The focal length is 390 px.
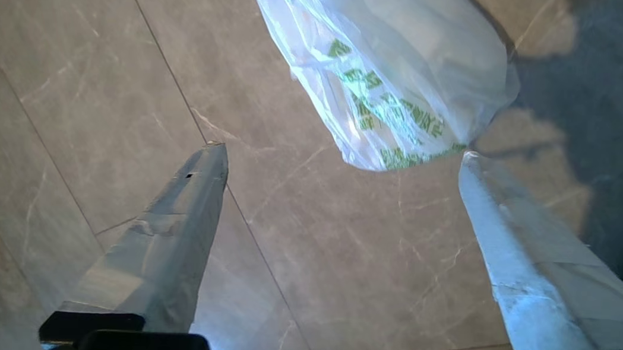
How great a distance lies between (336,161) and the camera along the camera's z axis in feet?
2.027

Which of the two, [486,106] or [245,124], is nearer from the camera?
[486,106]

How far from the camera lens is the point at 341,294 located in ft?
2.269

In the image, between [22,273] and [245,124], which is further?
[22,273]

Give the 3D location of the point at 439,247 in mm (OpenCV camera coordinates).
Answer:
(199, 113, 600)

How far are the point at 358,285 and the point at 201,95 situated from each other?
43.0 centimetres

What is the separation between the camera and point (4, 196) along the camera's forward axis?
0.942 meters

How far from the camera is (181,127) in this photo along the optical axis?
0.693 meters

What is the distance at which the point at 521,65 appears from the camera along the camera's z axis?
486mm

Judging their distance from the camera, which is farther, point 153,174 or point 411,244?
point 153,174

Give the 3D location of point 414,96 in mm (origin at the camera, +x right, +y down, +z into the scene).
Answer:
(95, -72, 357)

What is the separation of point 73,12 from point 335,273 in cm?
67.3

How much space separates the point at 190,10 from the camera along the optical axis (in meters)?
0.624

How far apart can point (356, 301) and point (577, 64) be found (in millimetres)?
486

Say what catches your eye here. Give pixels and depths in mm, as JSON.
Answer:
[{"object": "bag", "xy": [396, 72], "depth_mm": 337}]

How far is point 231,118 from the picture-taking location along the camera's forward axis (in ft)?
2.153

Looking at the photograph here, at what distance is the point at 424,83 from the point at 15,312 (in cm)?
132.6

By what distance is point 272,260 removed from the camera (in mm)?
719
